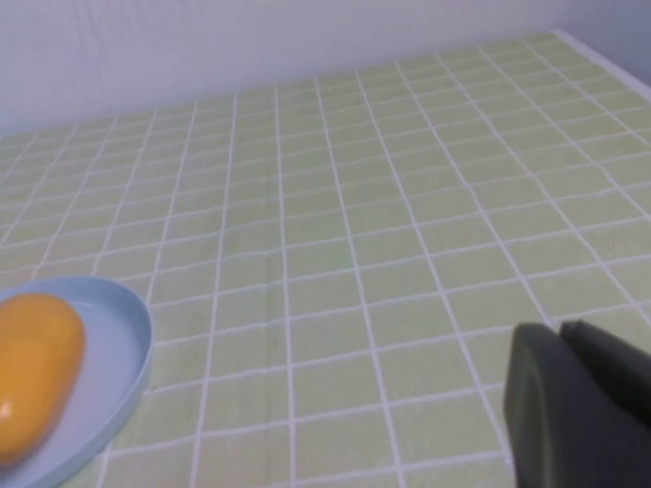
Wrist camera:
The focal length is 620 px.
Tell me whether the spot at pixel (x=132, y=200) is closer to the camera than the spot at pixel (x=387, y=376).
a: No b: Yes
a: No
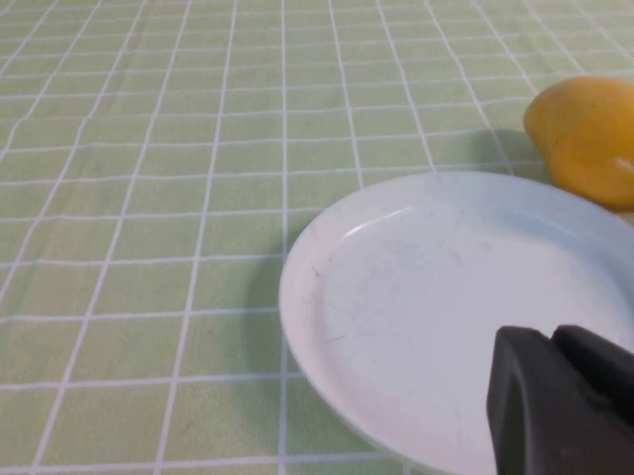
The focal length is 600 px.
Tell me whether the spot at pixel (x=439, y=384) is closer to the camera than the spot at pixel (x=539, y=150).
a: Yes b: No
a: Yes
